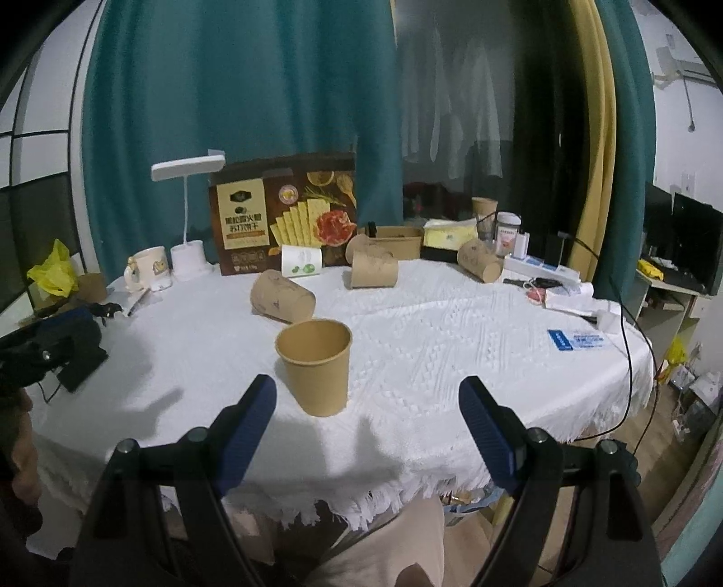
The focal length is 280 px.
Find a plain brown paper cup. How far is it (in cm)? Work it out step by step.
Position in the image: (312, 349)
Edge pixels: (308, 413), (315, 318)
Apparent size = √((315 − 308)² + (413 − 318)²) = 95 px
Actual size ≈ 9.5 cm
Depth = focal length × actual size ÷ apparent size = 280 × 9.5 ÷ 95 = 28.0 cm
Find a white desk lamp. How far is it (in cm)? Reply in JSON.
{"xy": [189, 262], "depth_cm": 58.5}
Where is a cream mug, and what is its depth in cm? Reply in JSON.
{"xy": [147, 272], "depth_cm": 51.9}
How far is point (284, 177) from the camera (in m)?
0.518
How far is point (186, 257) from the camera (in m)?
0.577
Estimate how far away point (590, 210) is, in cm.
68.9
